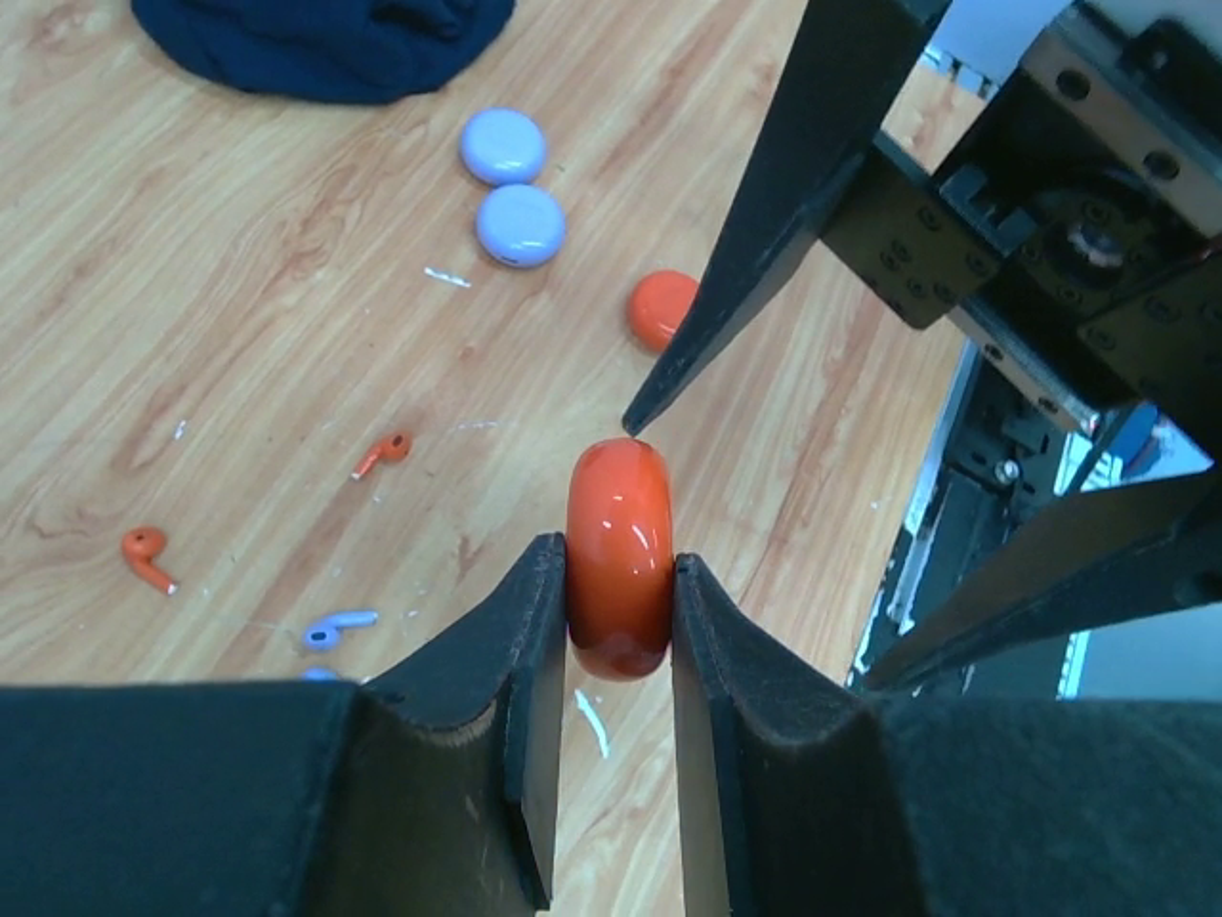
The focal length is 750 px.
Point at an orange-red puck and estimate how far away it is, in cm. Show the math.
Pixel: (659, 300)
Edges: (640, 340), (674, 272)
Apparent size = √((674 - 640)² + (340 - 272)²) = 76 px
Actual size ≈ 4.5 cm
Depth = focal length × actual size / apparent size = 750 × 4.5 / 76 = 44.4 cm
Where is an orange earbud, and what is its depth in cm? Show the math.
Pixel: (142, 543)
Edges: (141, 529), (153, 585)
Apparent size = √((153 - 141)² + (585 - 529)²) = 57 px
Actual size ≈ 2.5 cm
Depth = focal length × actual size / apparent size = 750 × 2.5 / 57 = 32.9 cm
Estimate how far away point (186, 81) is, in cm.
41.9
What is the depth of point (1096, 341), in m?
0.157
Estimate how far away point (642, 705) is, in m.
0.362
